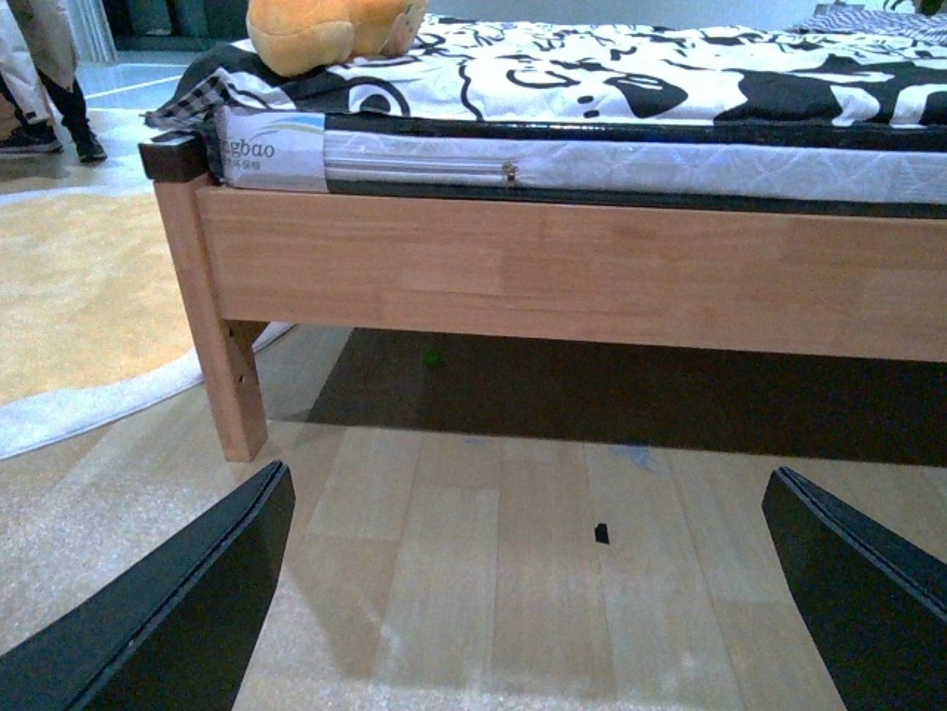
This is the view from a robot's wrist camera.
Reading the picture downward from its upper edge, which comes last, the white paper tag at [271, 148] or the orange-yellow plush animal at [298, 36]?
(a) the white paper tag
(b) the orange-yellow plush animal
(a)

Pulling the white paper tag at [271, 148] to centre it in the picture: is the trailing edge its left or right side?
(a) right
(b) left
(b)

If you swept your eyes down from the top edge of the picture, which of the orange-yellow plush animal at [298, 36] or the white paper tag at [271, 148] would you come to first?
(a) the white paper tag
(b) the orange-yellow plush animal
(b)

